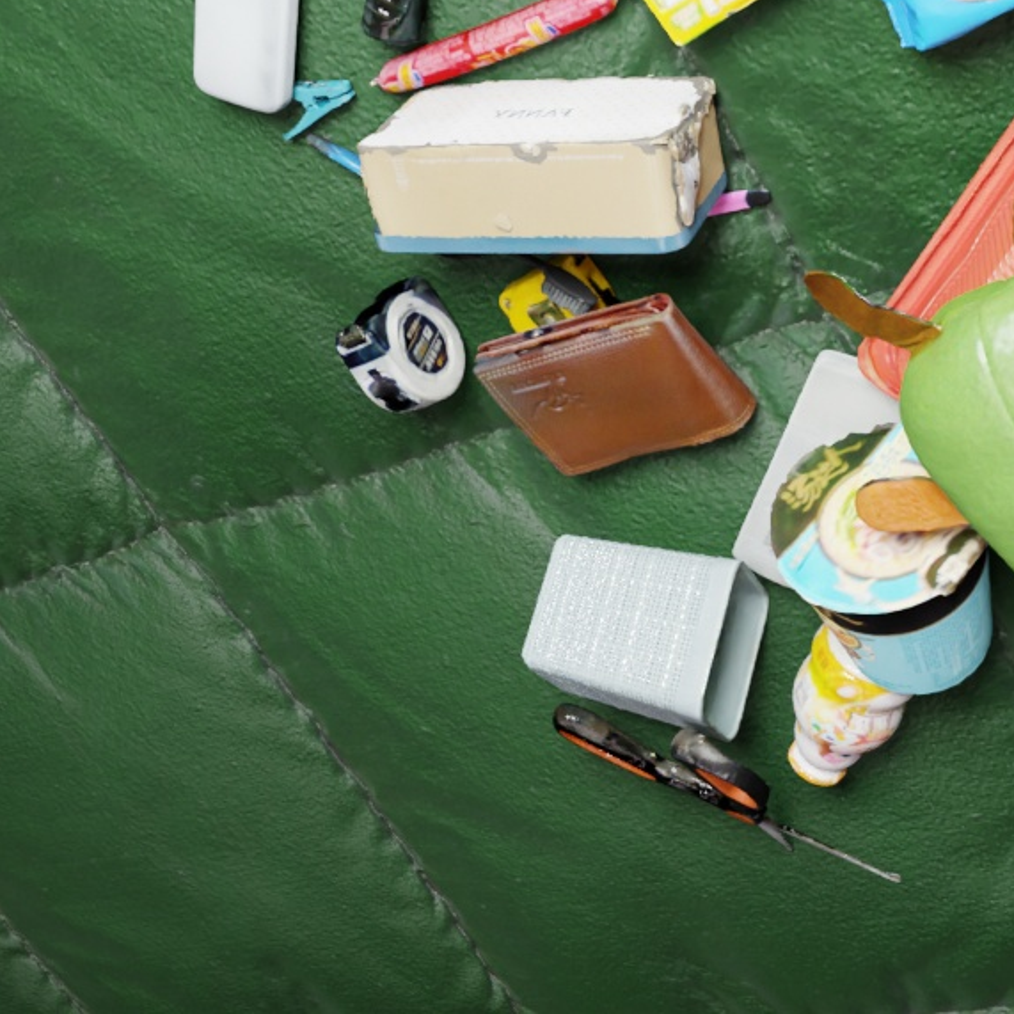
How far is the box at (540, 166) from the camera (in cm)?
79.9
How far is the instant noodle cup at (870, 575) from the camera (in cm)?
83.2
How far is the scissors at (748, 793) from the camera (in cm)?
95.9
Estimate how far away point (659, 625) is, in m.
0.876
